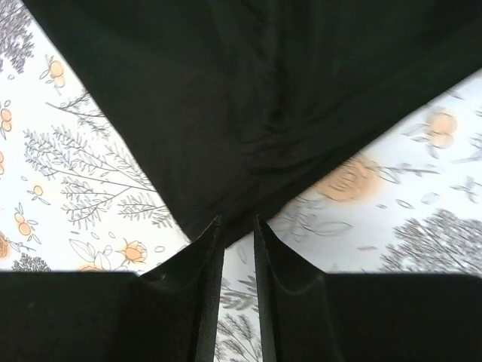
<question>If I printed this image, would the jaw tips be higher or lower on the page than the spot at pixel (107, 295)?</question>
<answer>higher</answer>
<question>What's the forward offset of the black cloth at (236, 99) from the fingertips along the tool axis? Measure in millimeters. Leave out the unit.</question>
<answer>57</answer>
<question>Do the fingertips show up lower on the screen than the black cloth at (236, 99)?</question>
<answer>yes</answer>
